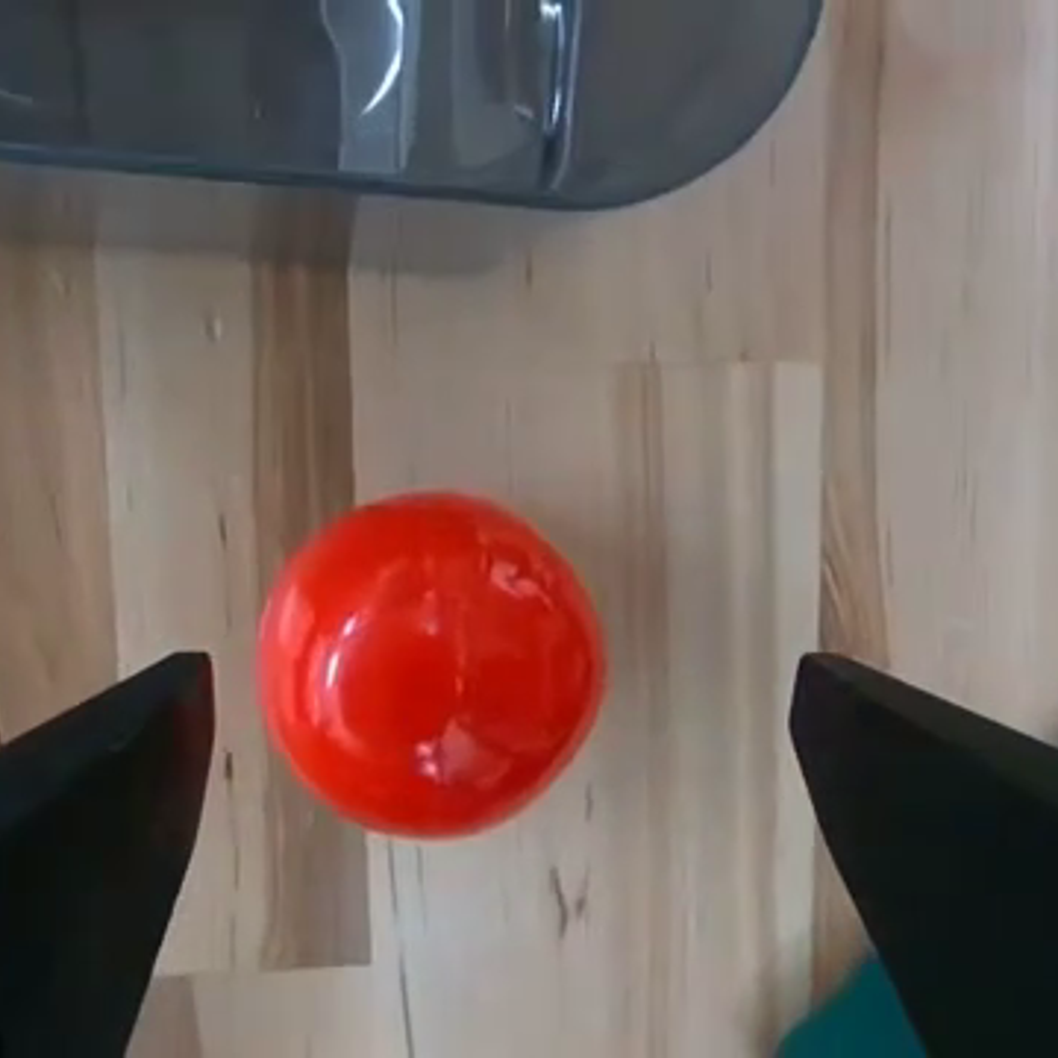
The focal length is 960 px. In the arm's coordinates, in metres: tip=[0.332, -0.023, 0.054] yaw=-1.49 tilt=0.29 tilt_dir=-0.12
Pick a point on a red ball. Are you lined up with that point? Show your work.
Red ball: at (430, 662)
Going straight down, the gripper lands at: (496, 655)
Offset right in the picture ≈ -0.009 m
Offset up in the picture ≈ -0.001 m
Picture right, in the arm's axes = (cos(yaw), sin(yaw)) = (cos(-1.49), sin(-1.49)) = (0.081, -0.997)
Picture up, in the arm's axes = (-sin(yaw), cos(yaw)) = (0.997, 0.081)
Move = offset right × picture right + offset up × picture up = -0.009 × (0.081, -0.997) + (-0.001) × (0.997, 0.081) = (-0.002, 0.009) m
Goal = tip + move = (0.332, -0.023) + (-0.002, 0.009) = (0.330, -0.014) m
Length of the move = √((-0.002)² + 0.009²) = 0.009 m
Lined up (within 0.02 m)? 0.009 < 0.02, so yes
